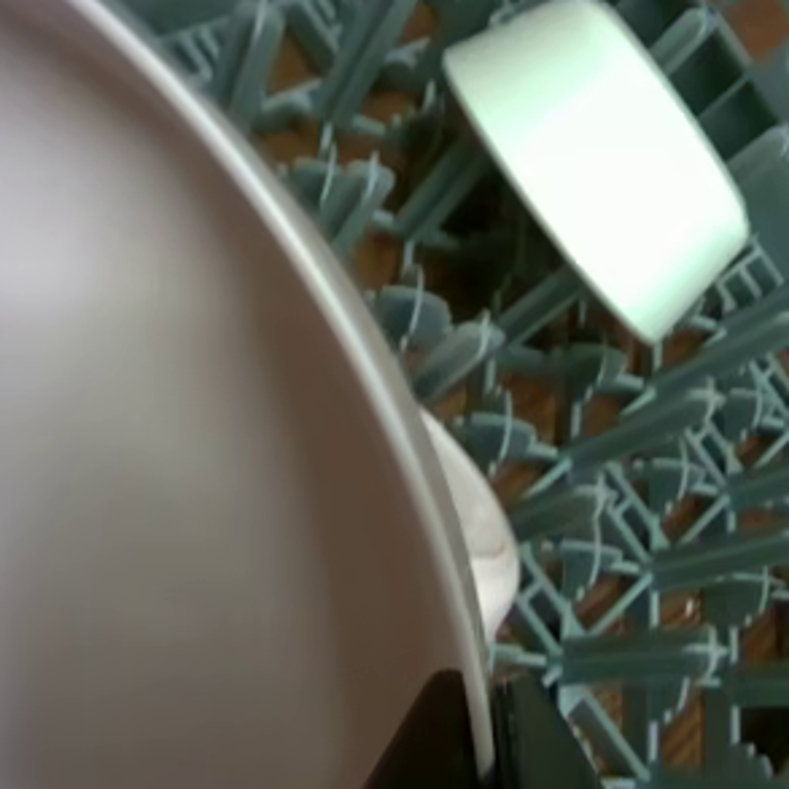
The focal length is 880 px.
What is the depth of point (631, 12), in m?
0.375
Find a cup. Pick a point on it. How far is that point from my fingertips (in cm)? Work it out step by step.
Where the fingertips would meet: at (480, 722), depth ≈ 9.5 cm
Cup: at (572, 103), depth ≈ 24.5 cm
Forward = object depth - fingertip depth = 24.5 - 9.5 = 15.0 cm
Right of the fingertips ≈ 2.6 cm
Down from the fingertips ≈ -11.8 cm
Straight-line distance = √(forward² + right² + down²) = √(15.0² + 2.6² + (-11.8)²) = 19.3 cm
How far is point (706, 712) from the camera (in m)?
0.331
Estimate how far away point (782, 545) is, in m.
0.265
